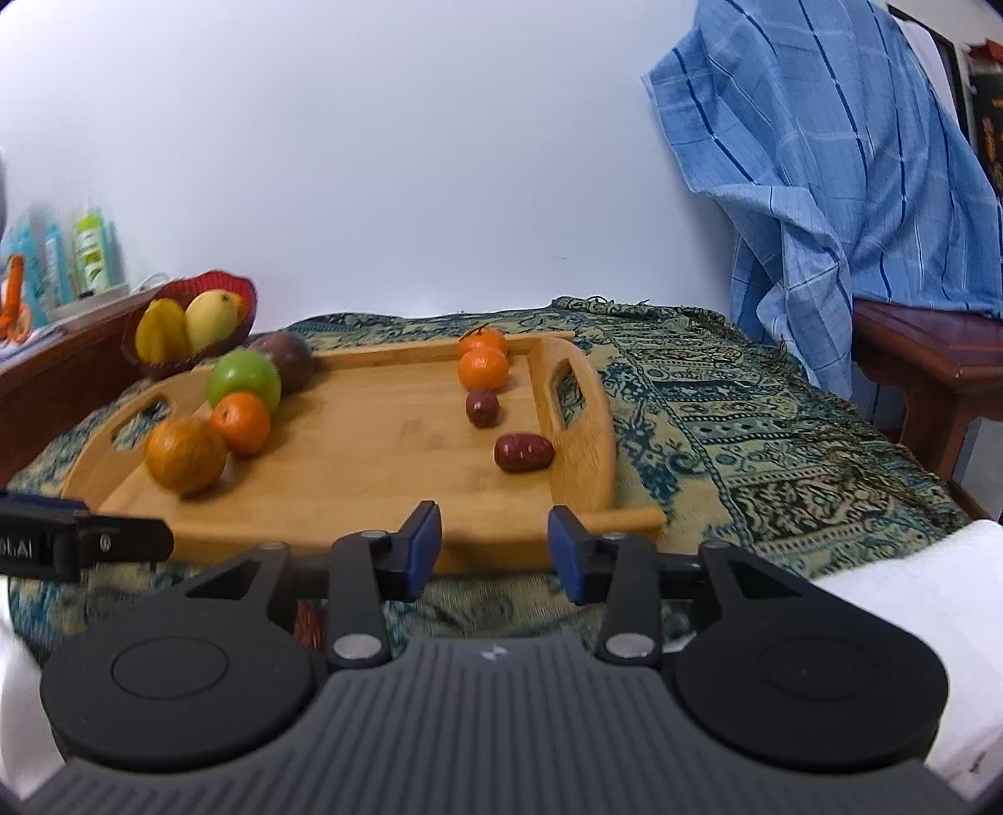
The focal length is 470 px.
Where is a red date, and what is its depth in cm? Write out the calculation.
Position in the image: (517, 451)
Edge pixels: (494, 452), (554, 452)
Apparent span = 554 - 494 = 60 px
True span ≈ 3.1 cm
Distance from the camera = focal length * true span / apparent span = 470 * 3.1 / 60 = 24.3 cm
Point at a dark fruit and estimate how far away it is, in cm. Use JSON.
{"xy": [287, 349], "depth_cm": 35.8}
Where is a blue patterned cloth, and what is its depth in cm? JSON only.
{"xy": [802, 114], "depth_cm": 47.3}
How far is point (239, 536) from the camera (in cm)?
18.2
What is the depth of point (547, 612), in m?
0.175
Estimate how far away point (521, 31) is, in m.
0.571
